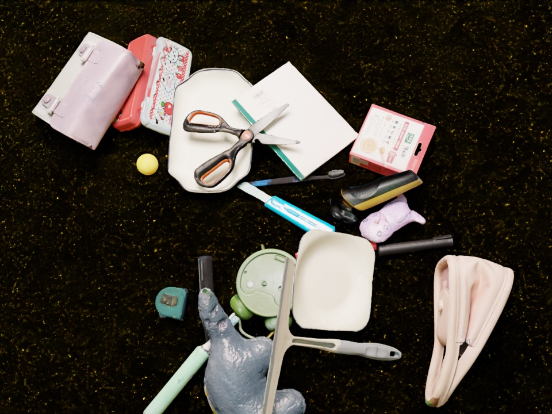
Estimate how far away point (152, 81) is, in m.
1.02
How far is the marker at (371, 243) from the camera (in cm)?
94.5
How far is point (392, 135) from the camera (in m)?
0.96
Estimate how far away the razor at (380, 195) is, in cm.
93.7
